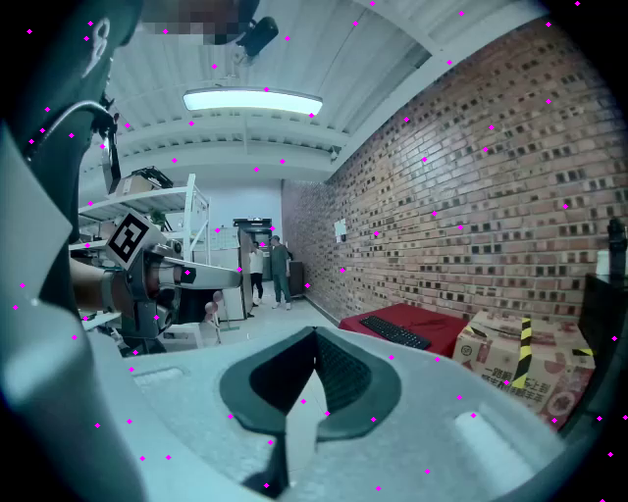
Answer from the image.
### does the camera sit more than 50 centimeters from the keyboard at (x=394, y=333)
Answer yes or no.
Yes

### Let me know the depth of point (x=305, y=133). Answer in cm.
Roughly 158 centimeters

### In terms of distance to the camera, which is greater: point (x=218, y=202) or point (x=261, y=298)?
Point (x=218, y=202)

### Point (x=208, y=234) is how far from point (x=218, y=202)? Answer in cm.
Roughly 498 centimeters

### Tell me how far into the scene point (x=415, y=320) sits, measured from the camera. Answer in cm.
Roughly 79 centimeters

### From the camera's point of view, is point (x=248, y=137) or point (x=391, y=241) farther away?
Point (x=248, y=137)

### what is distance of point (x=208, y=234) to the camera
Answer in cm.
Roughly 159 centimeters

